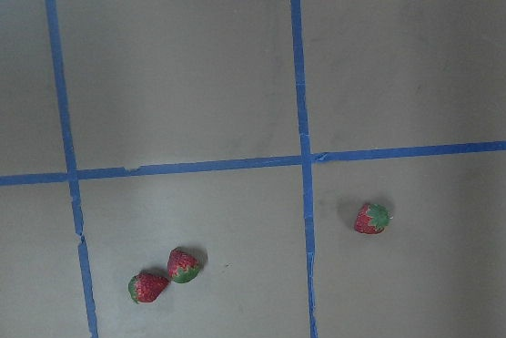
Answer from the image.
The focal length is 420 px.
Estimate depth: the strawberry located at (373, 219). It's about 431 mm away.
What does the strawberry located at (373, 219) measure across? Somewhere near 31 mm.
